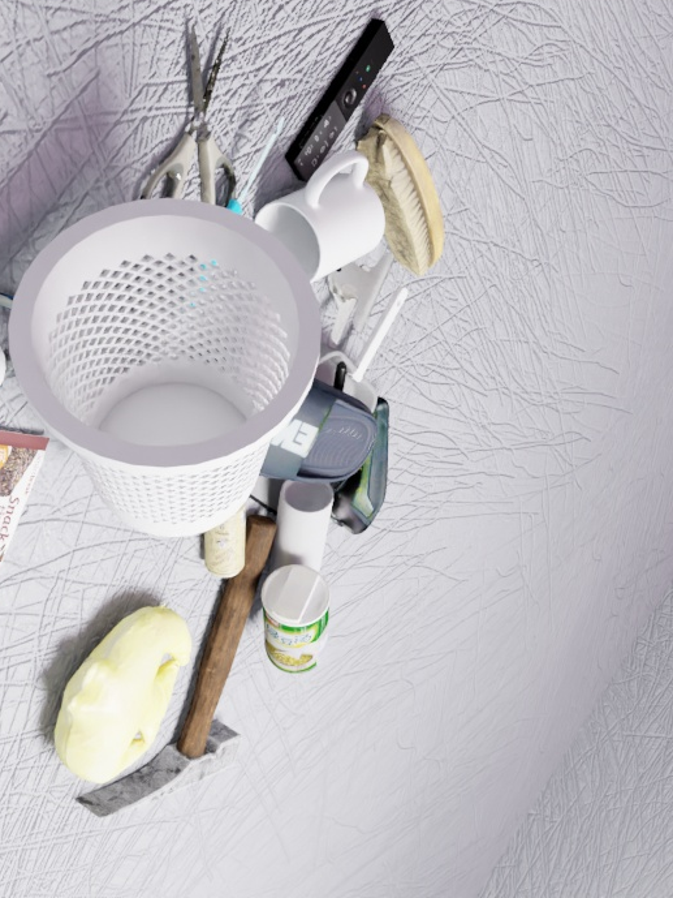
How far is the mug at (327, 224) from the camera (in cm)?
100.1
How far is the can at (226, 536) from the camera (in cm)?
112.1
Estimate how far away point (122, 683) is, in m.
1.028
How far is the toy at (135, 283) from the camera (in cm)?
88.9
